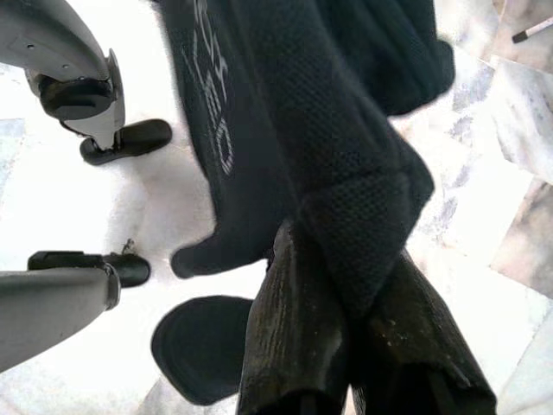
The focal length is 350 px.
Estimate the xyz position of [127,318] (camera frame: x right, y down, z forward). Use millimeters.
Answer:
(-304, 236, 708)

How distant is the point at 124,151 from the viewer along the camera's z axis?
70.4 cm

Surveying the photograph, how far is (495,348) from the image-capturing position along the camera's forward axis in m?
0.89

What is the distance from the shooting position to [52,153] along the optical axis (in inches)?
27.62

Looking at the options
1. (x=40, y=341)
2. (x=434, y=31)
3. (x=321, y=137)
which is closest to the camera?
(x=321, y=137)

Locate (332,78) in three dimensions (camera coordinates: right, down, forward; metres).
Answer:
(0.011, -0.025, 0.069)

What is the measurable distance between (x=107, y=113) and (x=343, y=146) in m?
0.48

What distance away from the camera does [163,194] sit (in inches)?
29.15

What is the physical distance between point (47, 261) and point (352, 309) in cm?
42.0

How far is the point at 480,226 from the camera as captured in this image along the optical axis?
90.7 cm

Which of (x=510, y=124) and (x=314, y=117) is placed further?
(x=510, y=124)

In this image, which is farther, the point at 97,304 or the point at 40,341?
the point at 97,304

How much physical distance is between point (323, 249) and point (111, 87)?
1.442 ft

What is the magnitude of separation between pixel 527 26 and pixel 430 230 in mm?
680

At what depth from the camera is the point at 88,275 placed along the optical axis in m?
0.38

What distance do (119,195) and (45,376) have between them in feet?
1.22

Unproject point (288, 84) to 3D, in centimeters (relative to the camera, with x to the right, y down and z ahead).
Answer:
(0.3, -2.4, 7.0)

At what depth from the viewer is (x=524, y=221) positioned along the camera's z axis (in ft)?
3.07

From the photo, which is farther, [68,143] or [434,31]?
[68,143]

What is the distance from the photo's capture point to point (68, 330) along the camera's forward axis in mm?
320

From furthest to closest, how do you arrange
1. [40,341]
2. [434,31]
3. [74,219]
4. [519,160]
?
[519,160] > [74,219] > [40,341] > [434,31]

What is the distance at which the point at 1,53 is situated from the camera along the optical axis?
29.5cm
